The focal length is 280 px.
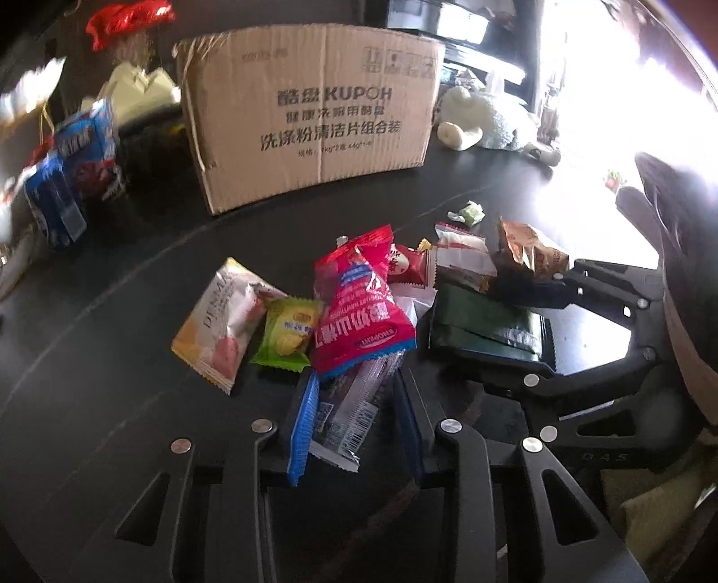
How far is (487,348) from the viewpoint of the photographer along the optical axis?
0.140m

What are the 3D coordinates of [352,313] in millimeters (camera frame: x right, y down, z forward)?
(-1, 4, 123)

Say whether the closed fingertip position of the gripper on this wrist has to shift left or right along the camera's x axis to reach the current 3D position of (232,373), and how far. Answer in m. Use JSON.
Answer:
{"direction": "left", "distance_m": 0.060}

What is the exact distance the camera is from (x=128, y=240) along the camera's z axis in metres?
0.188

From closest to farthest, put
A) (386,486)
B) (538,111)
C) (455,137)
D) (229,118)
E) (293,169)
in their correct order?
1. (386,486)
2. (229,118)
3. (293,169)
4. (455,137)
5. (538,111)

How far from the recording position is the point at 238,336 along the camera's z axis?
0.422 feet

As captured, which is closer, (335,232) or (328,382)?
(328,382)

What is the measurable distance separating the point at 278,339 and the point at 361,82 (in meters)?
0.202

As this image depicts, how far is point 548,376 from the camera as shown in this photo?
0.095 metres

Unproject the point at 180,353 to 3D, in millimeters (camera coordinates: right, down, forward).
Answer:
(-100, 28, 133)

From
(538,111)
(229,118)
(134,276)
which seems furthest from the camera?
(538,111)

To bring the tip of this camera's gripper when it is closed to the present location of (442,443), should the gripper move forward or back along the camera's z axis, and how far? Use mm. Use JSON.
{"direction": "back", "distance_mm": 59}

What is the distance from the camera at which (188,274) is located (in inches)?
6.63

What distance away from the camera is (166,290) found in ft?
0.520

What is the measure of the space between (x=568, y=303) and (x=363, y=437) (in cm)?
14.1

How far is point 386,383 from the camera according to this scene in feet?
0.397

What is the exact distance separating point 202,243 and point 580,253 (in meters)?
0.376

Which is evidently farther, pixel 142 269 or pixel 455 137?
pixel 455 137

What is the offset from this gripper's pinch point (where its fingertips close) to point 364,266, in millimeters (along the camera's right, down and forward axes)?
(5, -53, 1)

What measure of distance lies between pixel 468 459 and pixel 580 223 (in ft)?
1.284

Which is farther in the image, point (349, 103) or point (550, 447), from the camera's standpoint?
point (349, 103)

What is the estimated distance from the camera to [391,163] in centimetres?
25.7

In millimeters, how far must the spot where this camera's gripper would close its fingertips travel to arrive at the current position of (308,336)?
30

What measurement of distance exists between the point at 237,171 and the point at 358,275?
13.8 centimetres

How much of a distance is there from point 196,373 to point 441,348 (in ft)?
0.438

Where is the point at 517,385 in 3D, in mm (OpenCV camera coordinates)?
(70, 35, 101)

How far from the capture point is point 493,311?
0.513ft
